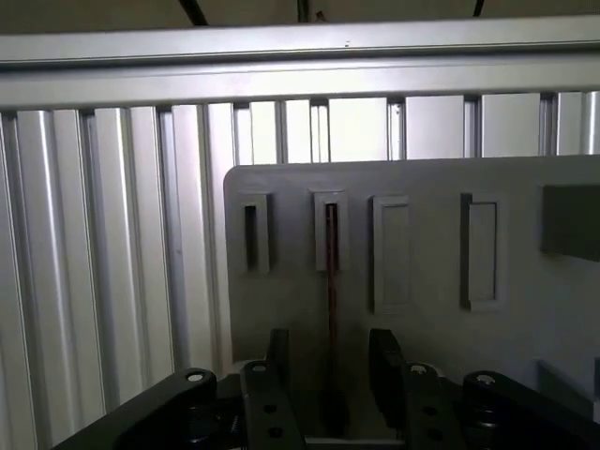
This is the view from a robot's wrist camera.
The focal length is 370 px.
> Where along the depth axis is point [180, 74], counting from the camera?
18.8 cm.
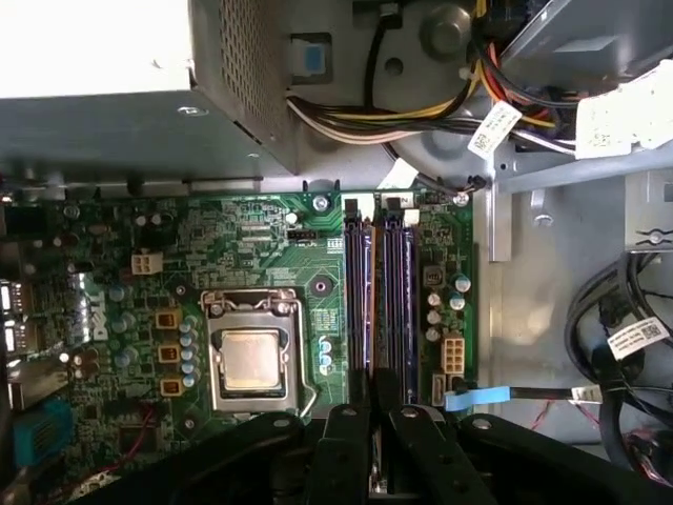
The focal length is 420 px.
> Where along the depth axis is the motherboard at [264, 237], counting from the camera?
21.8 cm.
